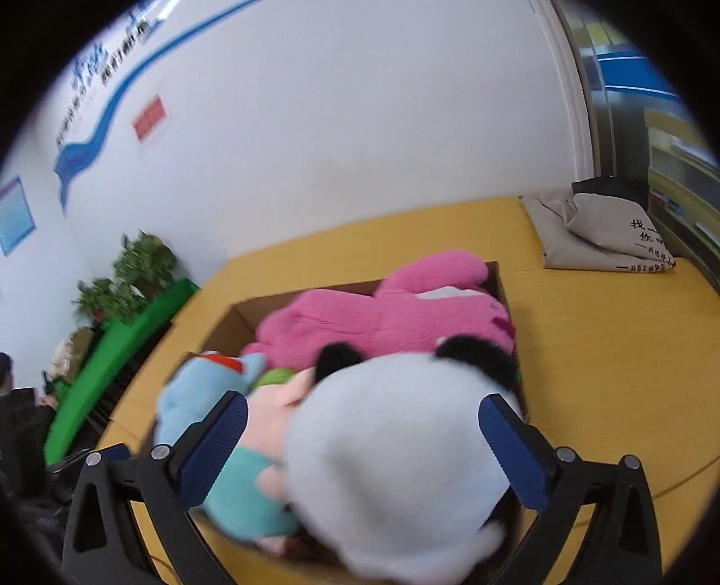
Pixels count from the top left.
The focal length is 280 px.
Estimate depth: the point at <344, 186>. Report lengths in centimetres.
78.8 cm
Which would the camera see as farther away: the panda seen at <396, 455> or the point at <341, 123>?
the point at <341, 123>
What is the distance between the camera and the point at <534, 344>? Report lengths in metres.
0.306 m
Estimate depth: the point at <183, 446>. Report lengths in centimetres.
6.5 cm
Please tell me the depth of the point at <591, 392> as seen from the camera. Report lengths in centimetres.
22.1 cm
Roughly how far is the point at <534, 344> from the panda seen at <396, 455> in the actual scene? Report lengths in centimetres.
28.0 cm
